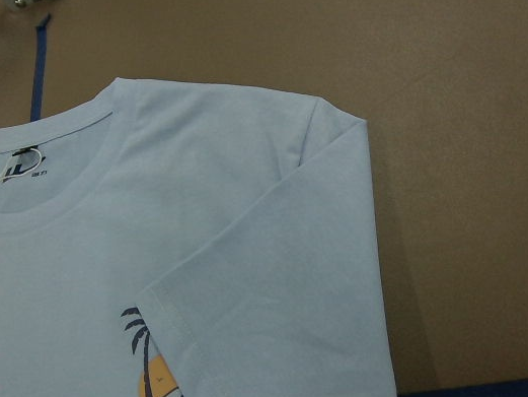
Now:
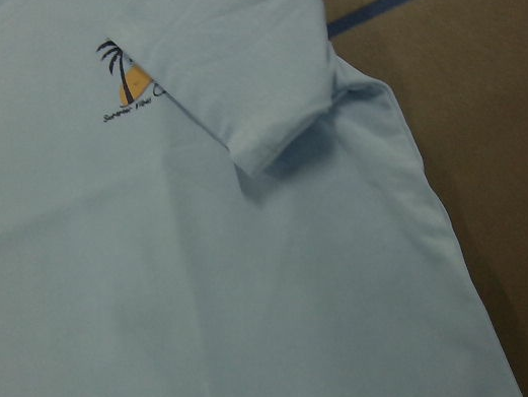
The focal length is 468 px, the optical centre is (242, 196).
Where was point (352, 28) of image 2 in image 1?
out of view
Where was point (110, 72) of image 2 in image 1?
[133, 350]
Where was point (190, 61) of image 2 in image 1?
[227, 382]
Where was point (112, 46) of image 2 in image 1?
[141, 317]
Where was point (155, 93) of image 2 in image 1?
out of view
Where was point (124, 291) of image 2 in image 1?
out of view
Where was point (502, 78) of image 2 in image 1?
out of view
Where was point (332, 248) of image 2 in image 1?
out of view
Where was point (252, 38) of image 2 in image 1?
[306, 389]
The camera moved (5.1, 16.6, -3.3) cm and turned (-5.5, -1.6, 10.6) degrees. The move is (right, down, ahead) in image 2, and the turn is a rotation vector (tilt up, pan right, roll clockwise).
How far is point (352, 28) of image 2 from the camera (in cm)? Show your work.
Same point in image 1: out of view, so can't triangulate
Depth by eye ≈ 27.3 cm
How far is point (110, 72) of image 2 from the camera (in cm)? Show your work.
Same point in image 1: (133, 350)
Lens distortion: small
Corrected for the turn = (133, 350) rotated by (5.5, 1.6, -10.6) degrees = (175, 317)
Disparity in y = 317 − 72 = 245 px
Pixels from centre = 317 − 196 = 121 px
Depth = (focal length × move down − pixels from centre × move ahead) / disparity = (468 × 16.6 − 121 × (-3.3)) / 245 = (7768.8 − (-399.3)) / 245 = 8168.1 / 245 = 33.3 cm
